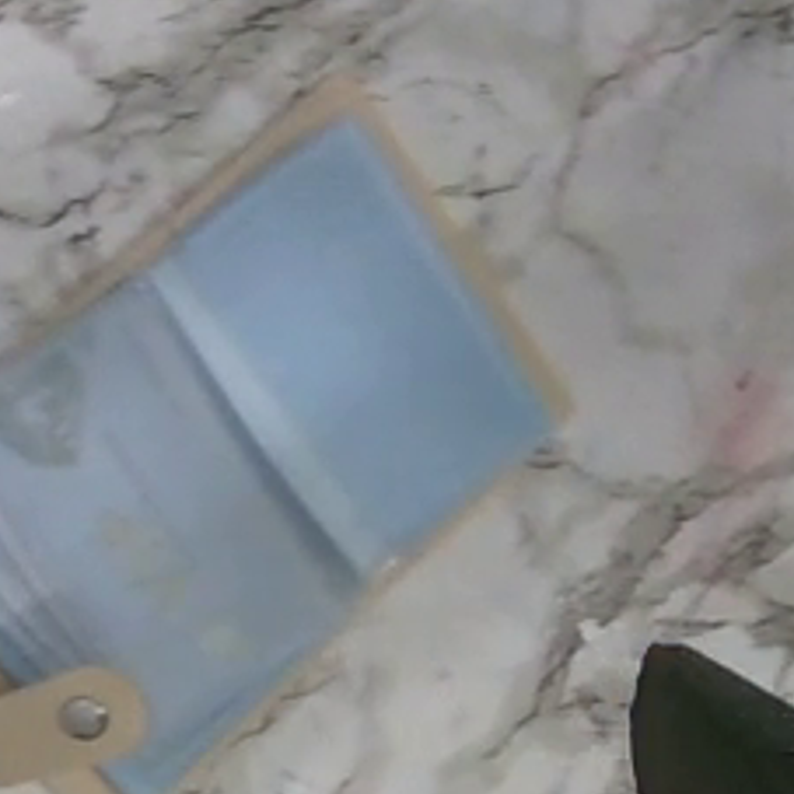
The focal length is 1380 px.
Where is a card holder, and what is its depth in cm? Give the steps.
Location: (141, 519)
Edges: (66, 308), (335, 630)
Size in the image = sqrt((335 - 66)**2 + (630 - 308)**2) = 420 px
Actual size ~ 9.7 cm
Depth = focal length * actual size / size in the image = 1380 * 9.7 / 420 = 31.9 cm
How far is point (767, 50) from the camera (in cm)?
36.9
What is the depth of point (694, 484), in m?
0.378
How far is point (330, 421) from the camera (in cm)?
31.2
